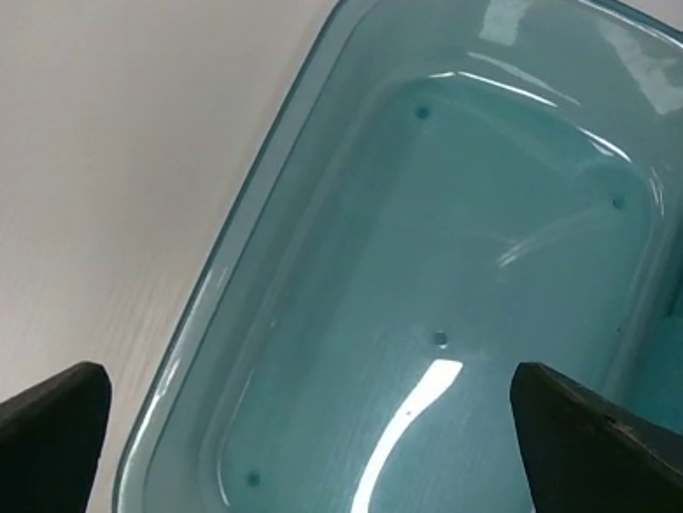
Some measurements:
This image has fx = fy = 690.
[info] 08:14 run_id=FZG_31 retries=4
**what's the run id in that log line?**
the run id is FZG_31.

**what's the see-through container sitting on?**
a pale, light-coloured surface

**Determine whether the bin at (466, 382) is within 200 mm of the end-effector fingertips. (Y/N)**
N.

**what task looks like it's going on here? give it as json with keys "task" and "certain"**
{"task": "moving a gripper over a container, maybe to pick or place something", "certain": false}

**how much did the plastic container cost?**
can't tell from the photo

